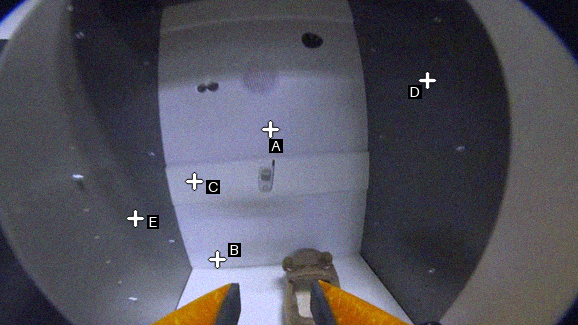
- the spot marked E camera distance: 23.6 centimeters
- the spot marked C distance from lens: 36.4 centimeters
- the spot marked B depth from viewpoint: 39.3 centimeters
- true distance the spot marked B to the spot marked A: 29.3 centimeters
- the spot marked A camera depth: 36.9 centimeters
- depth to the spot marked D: 21.1 centimeters
